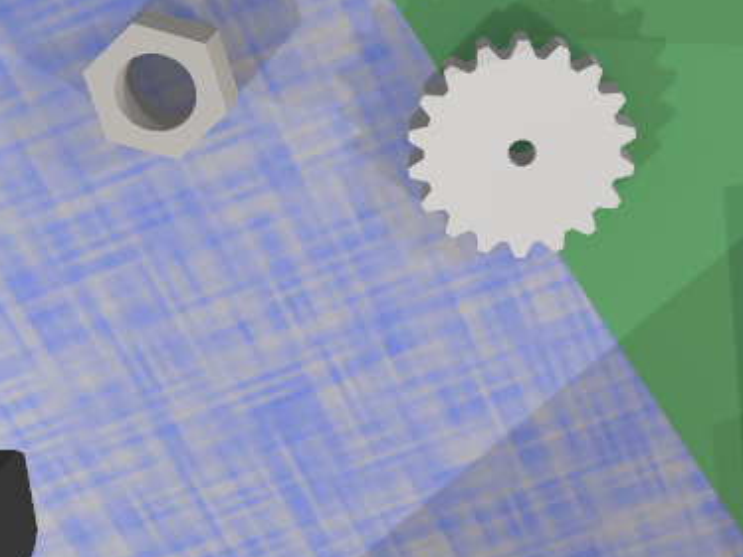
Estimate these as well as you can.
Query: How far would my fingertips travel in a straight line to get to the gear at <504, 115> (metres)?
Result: Distance from the claw tips to the gear at <504, 115> is estimated at 0.108 metres.
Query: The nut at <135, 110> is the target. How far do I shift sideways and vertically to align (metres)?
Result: Depth aside, aligning with the nut at <135, 110> needs a move of 0.065 metres left and 0.013 metres up.
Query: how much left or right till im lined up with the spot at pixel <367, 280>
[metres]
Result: The side-to-side move that centers the gripper on the spot at pixel <367, 280> is 0.019 metres left.
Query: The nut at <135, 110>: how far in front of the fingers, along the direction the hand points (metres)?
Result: The axial distance from the jaws to the nut at <135, 110> is 0.106 metres.
